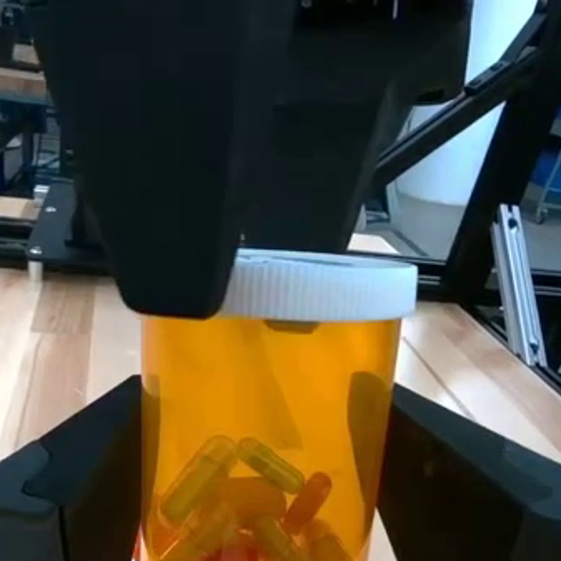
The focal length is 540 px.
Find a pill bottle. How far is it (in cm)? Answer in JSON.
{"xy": [268, 441], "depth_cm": 7.6}
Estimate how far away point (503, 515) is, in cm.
5.9
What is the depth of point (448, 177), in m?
3.855
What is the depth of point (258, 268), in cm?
6.9
